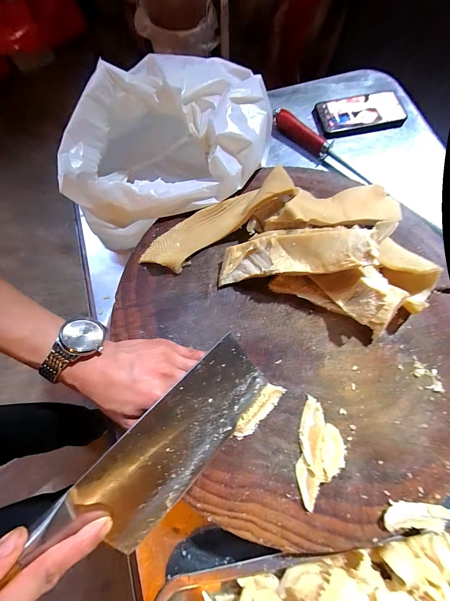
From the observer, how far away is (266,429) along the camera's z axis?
30.0cm

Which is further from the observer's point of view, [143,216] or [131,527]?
[143,216]

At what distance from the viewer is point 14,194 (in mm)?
1339

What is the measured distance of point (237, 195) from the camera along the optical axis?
38.4 centimetres

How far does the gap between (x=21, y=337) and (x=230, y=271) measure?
0.231 metres

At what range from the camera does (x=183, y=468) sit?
26.2cm

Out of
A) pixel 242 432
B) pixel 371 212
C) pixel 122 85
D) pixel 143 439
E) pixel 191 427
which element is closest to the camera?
pixel 143 439

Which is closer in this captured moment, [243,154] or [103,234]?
[243,154]

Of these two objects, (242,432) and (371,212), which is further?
(371,212)

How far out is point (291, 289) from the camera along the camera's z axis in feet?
1.107

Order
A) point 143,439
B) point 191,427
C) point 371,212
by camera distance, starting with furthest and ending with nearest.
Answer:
point 371,212, point 191,427, point 143,439

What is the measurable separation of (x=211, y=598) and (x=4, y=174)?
1860mm

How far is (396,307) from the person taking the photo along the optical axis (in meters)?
0.307

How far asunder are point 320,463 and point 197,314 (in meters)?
0.211

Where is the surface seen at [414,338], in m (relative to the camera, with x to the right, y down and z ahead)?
(0.234, 0.047, 0.332)

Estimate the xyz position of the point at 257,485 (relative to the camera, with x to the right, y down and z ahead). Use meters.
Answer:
(0.034, 0.194, 0.281)

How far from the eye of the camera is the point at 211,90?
0.380 metres

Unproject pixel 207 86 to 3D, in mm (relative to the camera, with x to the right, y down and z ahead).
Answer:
(-25, -299, 377)

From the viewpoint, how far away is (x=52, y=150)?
1412 millimetres

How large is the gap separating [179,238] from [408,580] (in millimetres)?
450

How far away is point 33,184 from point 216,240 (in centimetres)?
144.3

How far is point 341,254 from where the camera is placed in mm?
296

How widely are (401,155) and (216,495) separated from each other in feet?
2.092
